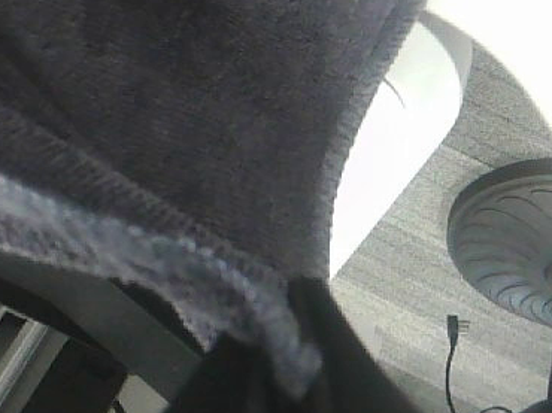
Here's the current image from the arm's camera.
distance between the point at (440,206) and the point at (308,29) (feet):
4.0
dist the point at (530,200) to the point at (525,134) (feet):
0.4
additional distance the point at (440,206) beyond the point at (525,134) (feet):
0.6
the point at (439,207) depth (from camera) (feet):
4.4
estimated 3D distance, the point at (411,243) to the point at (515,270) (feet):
0.6
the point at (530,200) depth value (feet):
4.0
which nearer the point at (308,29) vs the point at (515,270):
point at (308,29)
